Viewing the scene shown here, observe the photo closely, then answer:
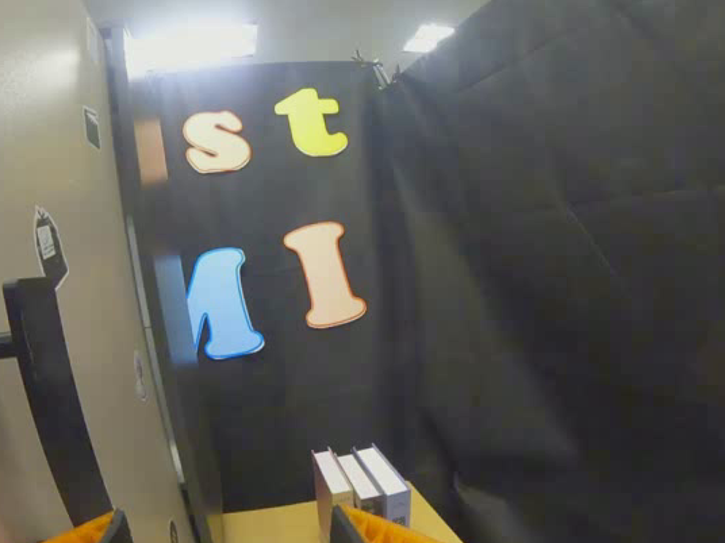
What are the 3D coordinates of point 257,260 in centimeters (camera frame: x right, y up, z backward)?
(-24.7, 3.3, -103.6)

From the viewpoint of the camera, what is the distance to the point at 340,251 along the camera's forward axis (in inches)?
43.50

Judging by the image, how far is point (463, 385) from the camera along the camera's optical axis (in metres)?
0.99

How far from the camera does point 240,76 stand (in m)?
1.08

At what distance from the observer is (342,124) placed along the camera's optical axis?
1160 mm

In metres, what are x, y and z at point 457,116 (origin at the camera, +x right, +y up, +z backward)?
(0.245, 0.416, -0.981)

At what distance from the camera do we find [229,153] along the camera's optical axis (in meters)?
1.05

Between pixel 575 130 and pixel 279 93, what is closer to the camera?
pixel 575 130

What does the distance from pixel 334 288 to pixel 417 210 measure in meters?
0.31

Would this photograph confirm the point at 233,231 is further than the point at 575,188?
Yes

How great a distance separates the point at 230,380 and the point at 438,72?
1.02 m

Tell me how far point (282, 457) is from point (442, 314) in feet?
1.84

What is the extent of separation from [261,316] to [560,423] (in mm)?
722

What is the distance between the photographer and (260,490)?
959 millimetres

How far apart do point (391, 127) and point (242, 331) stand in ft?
2.46

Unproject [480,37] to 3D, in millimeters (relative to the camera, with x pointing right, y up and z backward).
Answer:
(311, 604, -848)

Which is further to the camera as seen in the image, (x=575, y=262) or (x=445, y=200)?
(x=445, y=200)

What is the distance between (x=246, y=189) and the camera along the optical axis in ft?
3.44

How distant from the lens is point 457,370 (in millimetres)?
1006

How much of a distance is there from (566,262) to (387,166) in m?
0.59

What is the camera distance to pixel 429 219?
1.10 m
